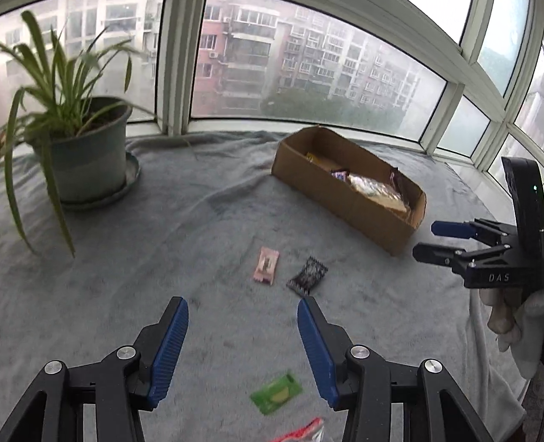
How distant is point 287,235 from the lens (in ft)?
1.11

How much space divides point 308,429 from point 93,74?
56.8 cm

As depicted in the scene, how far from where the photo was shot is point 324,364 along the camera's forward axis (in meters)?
0.07

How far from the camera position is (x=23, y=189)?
0.27 m

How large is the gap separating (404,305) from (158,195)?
0.37 metres

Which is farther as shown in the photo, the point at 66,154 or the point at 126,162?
the point at 126,162

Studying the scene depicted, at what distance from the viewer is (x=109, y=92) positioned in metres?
0.36

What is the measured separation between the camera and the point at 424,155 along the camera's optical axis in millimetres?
826

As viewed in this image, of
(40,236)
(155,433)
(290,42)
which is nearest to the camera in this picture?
(155,433)

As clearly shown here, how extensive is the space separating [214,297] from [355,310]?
161 millimetres

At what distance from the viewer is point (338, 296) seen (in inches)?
11.37

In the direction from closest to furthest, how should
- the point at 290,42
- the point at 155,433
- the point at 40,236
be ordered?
the point at 155,433, the point at 40,236, the point at 290,42

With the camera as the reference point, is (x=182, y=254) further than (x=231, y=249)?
No

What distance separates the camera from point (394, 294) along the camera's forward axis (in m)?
0.31

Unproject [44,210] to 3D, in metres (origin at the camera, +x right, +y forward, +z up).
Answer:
(-0.309, 0.254, 0.021)

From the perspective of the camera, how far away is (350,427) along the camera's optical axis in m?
0.05

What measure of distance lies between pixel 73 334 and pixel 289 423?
0.703 ft

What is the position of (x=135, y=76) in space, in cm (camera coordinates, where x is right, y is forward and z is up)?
(-23.2, 36.3, 26.3)

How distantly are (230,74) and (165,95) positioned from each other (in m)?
0.14

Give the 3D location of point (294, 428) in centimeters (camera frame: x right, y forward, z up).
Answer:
(2.5, 17.2, -17.8)

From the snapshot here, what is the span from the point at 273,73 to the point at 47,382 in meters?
0.56

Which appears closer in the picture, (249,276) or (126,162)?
(249,276)

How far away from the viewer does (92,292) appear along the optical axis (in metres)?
0.21
